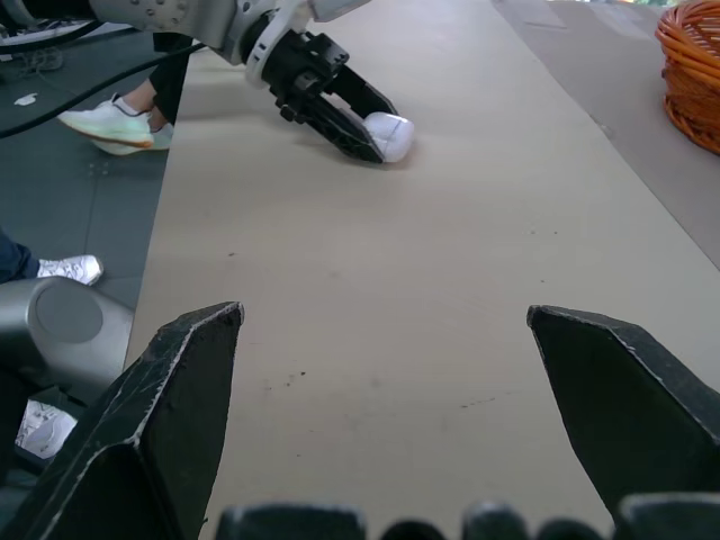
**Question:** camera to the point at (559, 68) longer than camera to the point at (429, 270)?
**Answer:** yep

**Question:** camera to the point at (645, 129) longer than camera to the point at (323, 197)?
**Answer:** yep

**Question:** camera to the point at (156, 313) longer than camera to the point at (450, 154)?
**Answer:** nope

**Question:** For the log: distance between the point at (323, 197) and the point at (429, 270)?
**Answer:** 3.6 inches

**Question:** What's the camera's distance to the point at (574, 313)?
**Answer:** 3.4 inches

